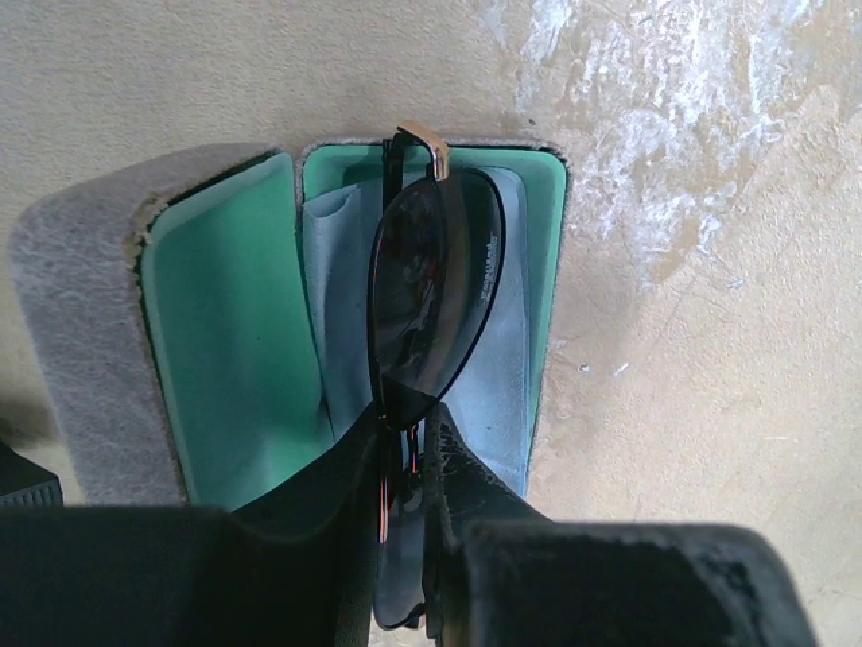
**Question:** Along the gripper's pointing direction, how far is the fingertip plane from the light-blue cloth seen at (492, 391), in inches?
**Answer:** 0.5in ahead.

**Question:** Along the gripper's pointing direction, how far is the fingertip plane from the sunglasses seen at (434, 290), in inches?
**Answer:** 0.3in ahead.

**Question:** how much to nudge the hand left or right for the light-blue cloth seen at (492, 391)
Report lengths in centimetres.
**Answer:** Maybe 2.5cm right.

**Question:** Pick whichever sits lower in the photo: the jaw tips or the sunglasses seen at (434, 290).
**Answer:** In the photo, the jaw tips appear lower than the sunglasses seen at (434, 290).

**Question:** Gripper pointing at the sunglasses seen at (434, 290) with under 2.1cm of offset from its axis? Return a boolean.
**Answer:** False

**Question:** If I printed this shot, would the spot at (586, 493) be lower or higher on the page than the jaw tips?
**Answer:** In the shot, the spot at (586, 493) appears lower than the jaw tips.

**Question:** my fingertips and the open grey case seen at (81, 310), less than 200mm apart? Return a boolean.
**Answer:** True

